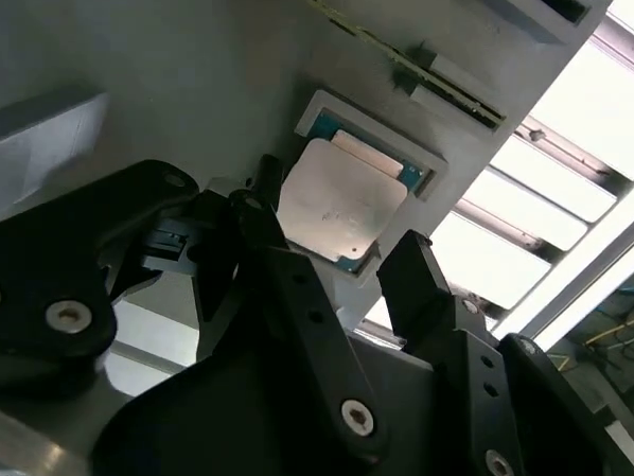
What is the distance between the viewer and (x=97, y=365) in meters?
0.061

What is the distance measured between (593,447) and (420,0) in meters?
0.136

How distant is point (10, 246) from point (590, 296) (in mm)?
234

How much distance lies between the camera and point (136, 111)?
0.159 m

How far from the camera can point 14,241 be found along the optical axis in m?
0.067

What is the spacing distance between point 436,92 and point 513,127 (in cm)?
4.5

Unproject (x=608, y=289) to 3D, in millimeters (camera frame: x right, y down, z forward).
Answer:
(143, 25, 205)

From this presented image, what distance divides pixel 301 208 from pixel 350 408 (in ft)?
0.349

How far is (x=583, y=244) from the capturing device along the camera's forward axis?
0.194 meters

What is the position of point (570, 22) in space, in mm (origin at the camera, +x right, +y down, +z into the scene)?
(75, -63, 123)

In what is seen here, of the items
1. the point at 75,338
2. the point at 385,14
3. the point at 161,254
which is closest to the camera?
the point at 75,338

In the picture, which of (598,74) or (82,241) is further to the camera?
(598,74)

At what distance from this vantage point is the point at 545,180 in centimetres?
18.0

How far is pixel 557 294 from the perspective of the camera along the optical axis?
0.208 m

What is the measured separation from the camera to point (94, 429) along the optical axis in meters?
0.057

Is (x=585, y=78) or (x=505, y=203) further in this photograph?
(x=505, y=203)

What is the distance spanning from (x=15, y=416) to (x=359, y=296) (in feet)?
0.523

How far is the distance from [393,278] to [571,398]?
6.2 centimetres

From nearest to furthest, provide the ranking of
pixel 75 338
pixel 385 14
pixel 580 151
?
pixel 75 338, pixel 385 14, pixel 580 151

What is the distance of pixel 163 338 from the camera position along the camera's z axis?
0.737 ft

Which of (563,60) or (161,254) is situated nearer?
(161,254)

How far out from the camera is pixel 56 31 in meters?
0.146

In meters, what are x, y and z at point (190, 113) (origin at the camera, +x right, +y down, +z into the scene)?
(-0.048, -0.047, 0.159)
